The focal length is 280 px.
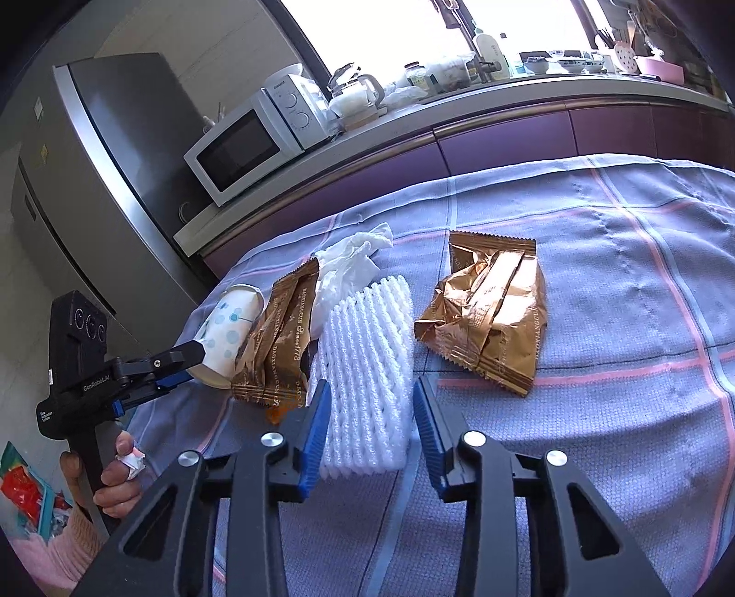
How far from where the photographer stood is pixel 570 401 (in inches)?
3.99

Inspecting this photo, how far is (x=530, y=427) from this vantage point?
104mm

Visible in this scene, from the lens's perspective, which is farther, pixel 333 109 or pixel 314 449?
pixel 333 109

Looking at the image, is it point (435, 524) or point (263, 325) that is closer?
point (435, 524)

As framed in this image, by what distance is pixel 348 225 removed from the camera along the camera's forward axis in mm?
350

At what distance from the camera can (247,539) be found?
4.1cm

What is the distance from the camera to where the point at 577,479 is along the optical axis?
0.169 ft

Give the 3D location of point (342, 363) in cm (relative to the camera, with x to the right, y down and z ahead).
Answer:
(-1.4, 2.3, 14.2)

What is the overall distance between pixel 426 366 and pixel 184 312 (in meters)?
0.876

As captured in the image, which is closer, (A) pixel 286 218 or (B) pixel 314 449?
(B) pixel 314 449

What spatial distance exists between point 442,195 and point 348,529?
310mm

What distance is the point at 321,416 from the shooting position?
9.8 centimetres

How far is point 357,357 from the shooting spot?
0.461ft

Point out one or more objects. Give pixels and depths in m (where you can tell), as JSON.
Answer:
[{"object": "white foam fruit net", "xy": [368, 368]}, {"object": "crumpled gold foil wrapper", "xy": [280, 340], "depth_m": 0.172}, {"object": "counter", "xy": [620, 285]}]

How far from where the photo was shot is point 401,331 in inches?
5.48

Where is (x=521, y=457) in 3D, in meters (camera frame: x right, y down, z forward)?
(0.047, 0.044, 0.071)

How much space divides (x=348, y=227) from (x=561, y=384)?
11.90 inches

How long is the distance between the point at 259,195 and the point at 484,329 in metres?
0.653
